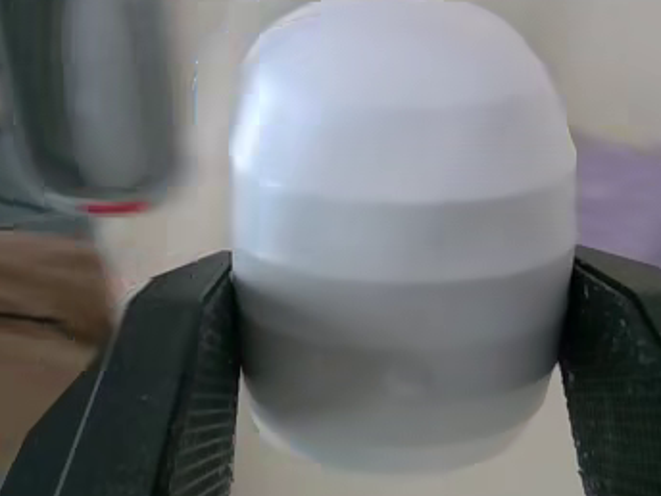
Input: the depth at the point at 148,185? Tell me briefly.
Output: Roughly 16.7 centimetres from the viewpoint.
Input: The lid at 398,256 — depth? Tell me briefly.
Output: 8.0 centimetres, roughly.
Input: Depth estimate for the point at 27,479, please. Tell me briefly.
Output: 6.1 centimetres.
